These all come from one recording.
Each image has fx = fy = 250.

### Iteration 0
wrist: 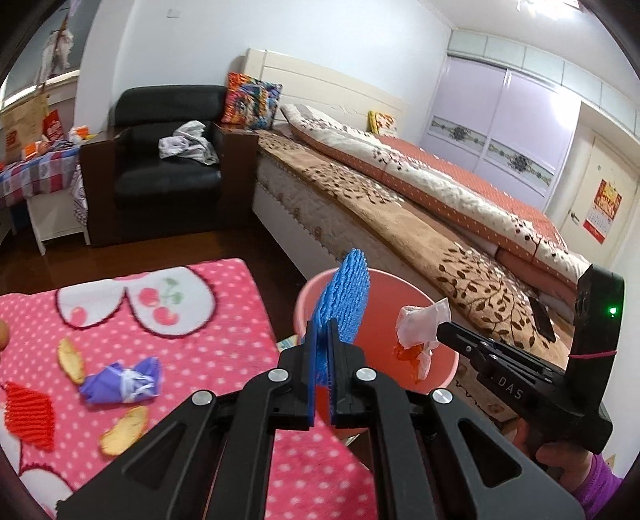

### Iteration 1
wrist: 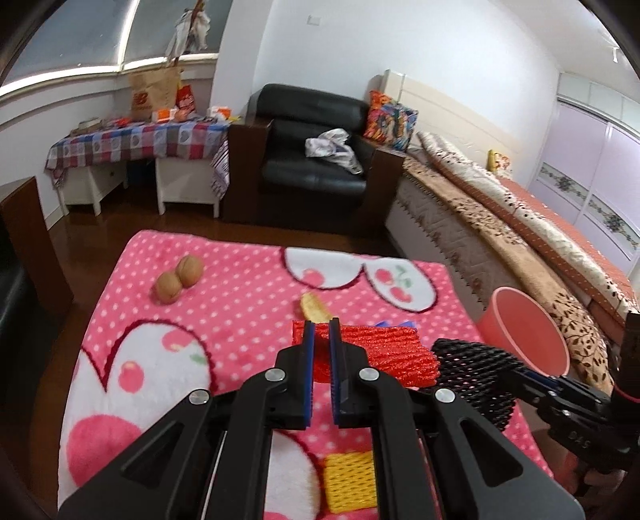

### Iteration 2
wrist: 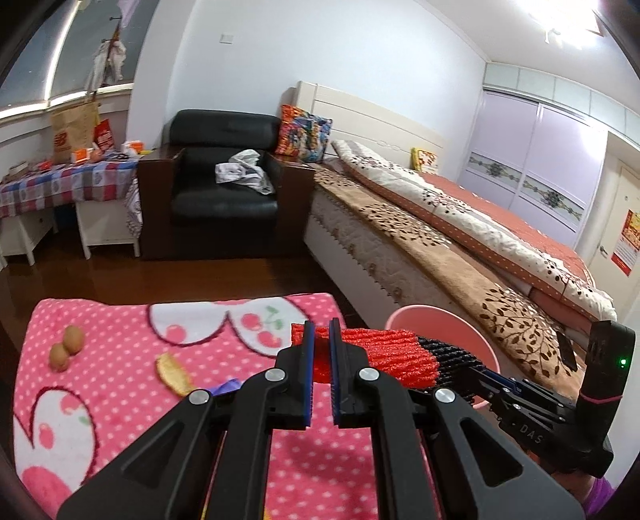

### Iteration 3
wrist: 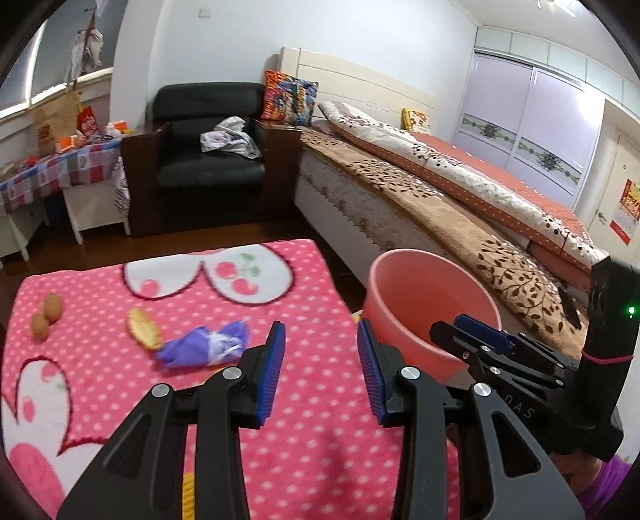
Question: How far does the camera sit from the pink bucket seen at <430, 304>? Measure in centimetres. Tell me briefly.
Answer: Close to 42.8 cm.

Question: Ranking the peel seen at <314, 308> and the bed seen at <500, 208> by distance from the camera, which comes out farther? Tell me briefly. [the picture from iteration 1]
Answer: The bed is the farther one.

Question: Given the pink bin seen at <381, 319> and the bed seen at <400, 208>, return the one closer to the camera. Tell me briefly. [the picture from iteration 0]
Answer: The pink bin is in front.

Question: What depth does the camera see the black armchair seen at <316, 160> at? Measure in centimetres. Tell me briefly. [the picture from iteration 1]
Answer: It's about 125.7 cm away.

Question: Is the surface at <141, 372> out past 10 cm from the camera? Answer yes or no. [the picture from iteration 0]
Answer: yes

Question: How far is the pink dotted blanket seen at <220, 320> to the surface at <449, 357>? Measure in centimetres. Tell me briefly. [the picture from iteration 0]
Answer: That's roughly 29.2 cm.

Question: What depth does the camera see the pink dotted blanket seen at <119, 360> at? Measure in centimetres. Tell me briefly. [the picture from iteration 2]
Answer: 21.2 cm or so.

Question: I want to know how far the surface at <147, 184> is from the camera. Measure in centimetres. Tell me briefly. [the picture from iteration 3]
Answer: It's about 89.2 cm away.

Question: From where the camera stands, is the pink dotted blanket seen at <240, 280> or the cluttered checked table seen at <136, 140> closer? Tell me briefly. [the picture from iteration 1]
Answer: The pink dotted blanket, it seems.

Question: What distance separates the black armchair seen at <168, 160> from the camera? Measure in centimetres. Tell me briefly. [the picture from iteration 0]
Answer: 98.7 cm from the camera.

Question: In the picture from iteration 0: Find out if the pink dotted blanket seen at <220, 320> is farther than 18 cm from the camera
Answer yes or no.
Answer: yes

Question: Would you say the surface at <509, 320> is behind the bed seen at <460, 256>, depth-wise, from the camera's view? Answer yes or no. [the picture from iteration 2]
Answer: no

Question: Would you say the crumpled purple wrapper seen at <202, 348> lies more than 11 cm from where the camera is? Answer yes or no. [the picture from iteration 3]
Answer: yes

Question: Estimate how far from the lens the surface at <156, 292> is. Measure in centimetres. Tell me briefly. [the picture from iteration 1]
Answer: Somewhere near 24.4 cm.

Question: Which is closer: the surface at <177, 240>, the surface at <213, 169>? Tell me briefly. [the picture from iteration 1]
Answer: That's the surface at <177, 240>.

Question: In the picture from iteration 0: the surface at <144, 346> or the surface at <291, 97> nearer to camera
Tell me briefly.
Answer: Looks like the surface at <144, 346>.

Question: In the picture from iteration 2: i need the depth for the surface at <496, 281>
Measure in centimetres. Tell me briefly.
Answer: Estimated at 63.3 cm.

